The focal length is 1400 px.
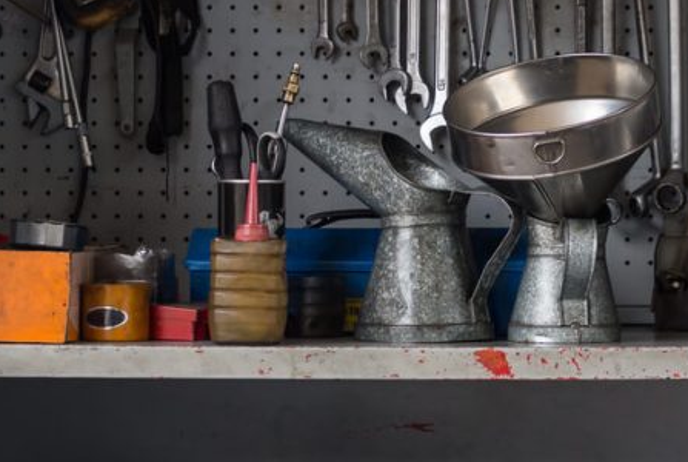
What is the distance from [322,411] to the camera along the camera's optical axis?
1.73 meters

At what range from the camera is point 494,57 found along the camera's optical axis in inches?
66.9

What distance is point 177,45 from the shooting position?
67.5 inches

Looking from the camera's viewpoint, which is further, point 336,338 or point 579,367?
point 336,338

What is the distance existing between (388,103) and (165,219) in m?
0.31

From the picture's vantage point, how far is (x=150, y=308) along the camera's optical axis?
143cm

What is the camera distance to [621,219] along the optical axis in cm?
166

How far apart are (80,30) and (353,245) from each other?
0.44m

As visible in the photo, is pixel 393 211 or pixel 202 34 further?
pixel 202 34

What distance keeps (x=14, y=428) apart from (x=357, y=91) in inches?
23.2

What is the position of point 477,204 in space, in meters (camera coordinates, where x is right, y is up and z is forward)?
(0.16, 0.03, 1.71)

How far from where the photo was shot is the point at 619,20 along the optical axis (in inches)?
66.1

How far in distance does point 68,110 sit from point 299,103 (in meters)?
0.27

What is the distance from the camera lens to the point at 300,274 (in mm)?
1521

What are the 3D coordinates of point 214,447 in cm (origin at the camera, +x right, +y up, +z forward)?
(-16, -26, 174)

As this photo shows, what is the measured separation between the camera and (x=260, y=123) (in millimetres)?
1731

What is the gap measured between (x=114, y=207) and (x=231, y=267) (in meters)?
0.43

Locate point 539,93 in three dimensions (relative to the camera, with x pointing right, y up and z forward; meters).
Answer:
(0.21, 0.15, 1.48)

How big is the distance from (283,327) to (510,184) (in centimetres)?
27

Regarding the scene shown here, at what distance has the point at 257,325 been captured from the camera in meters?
1.36
